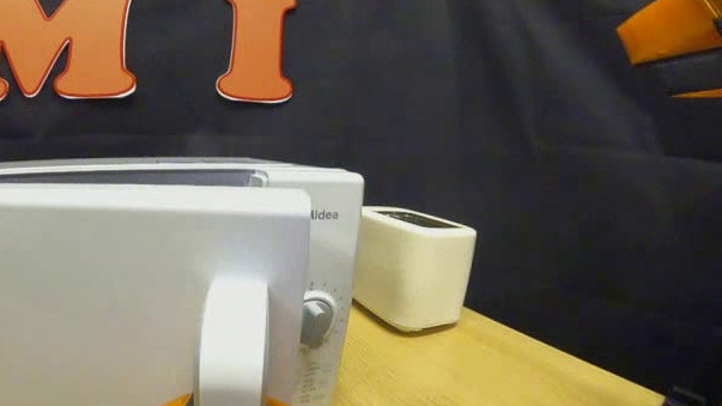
the counter @ column 425, row 389 depth:
350 millimeters
depth reading for the door handle @ column 231, row 389:
96 millimeters
range to pixel column 64, row 358:
109 millimeters
